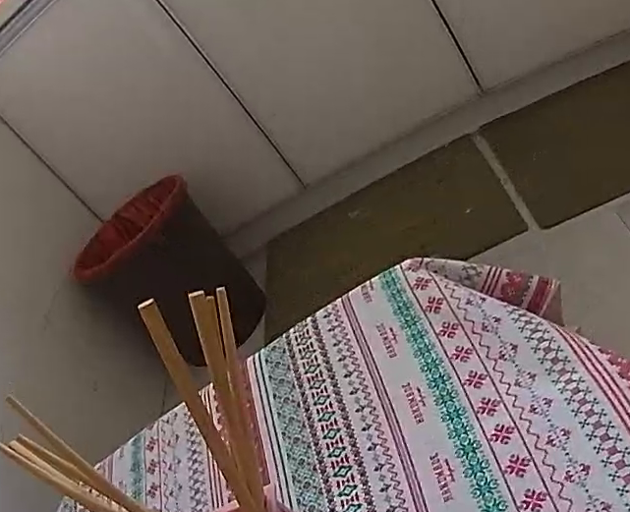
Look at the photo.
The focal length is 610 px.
If you measured from the camera, would pixel x=262, y=145 or pixel x=85, y=358 be closer? Answer: pixel x=85, y=358
If you measured from the camera, would pixel x=532, y=453 or pixel x=103, y=408 be closer? Answer: pixel x=532, y=453
I'd like the distance from the camera to pixel x=61, y=82. Report lengths in centimetres. Answer: 109.1 centimeters
I'd like the distance from the camera to pixel x=487, y=100. Report lengths in centimetres. Answer: 116.3 centimeters
I'm wondering how far pixel x=61, y=82 is from pixel x=532, y=453. Report lengths in centimetres. Answer: 108.6 centimeters
the depth at pixel x=306, y=264 in centimetres? Answer: 120.1 centimeters
